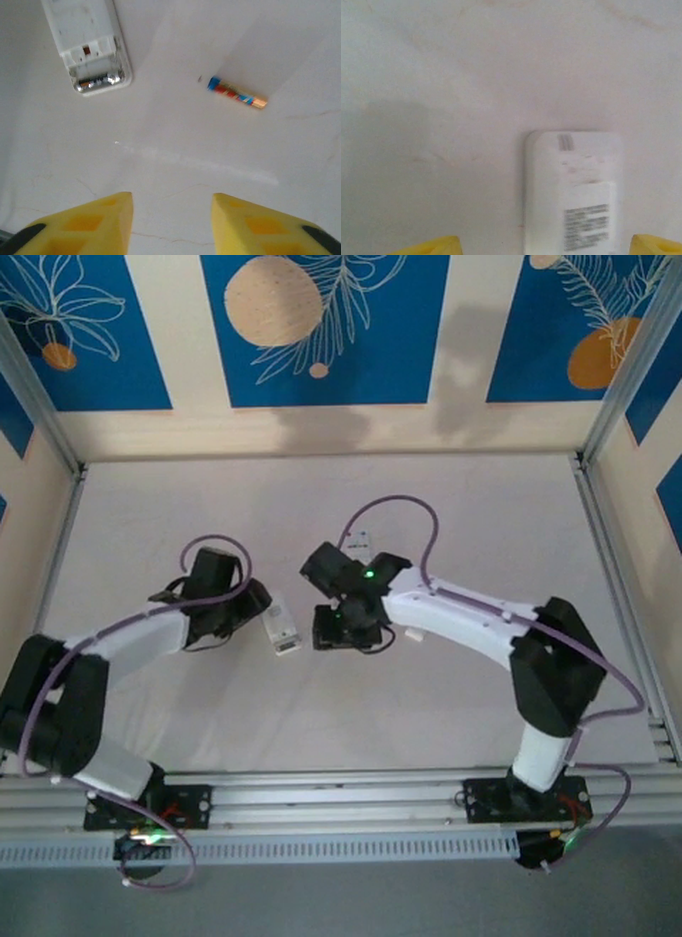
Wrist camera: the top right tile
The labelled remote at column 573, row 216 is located 43 millimetres from the end effector's fingertips.
